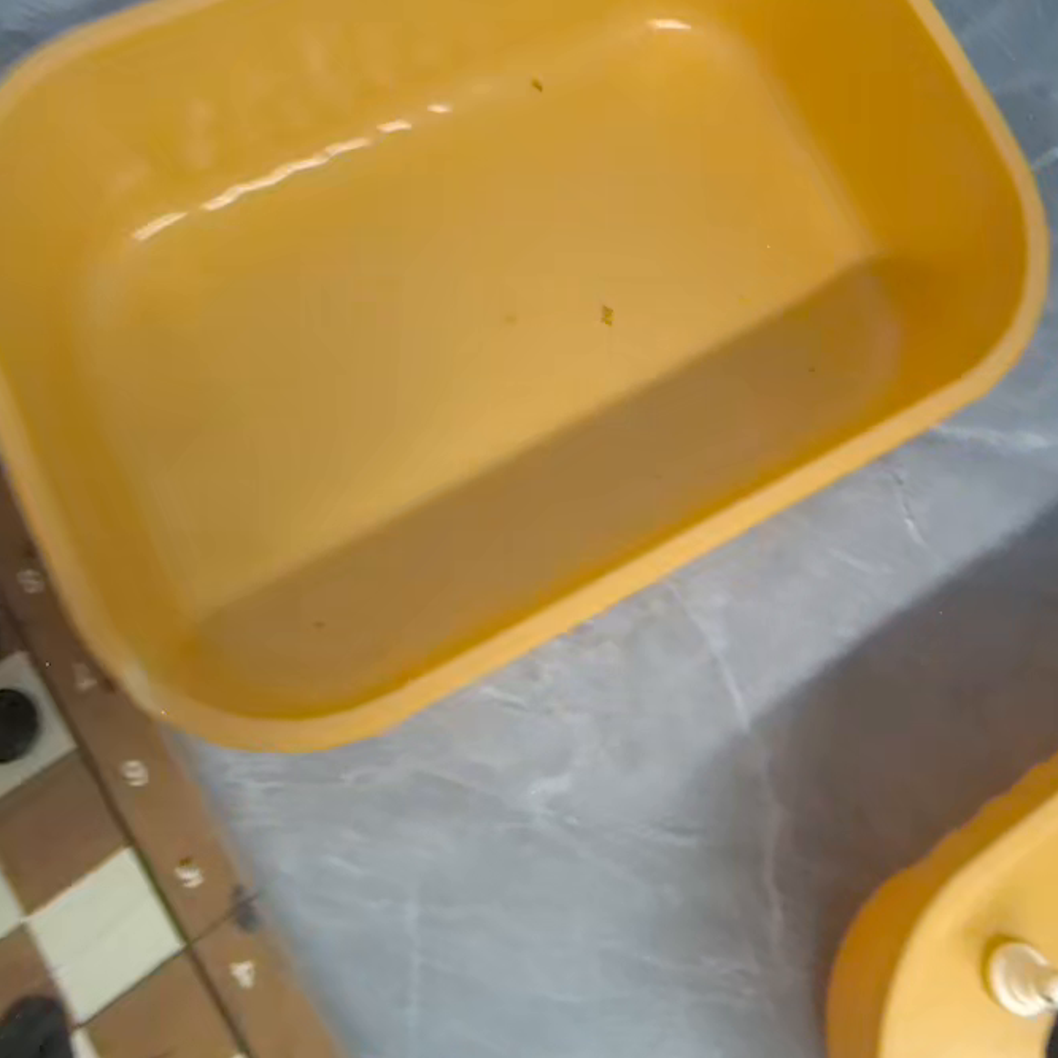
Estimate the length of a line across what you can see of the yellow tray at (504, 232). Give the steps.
Actual size: about 24.4 cm
Edge pixels: (16, 493), (926, 2)
Size in the image = sqrt((926 - 16)^2 + (493 - 2)^2) = 1034 px
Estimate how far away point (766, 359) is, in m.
0.32
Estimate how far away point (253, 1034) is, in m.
0.24
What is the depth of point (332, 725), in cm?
21.3
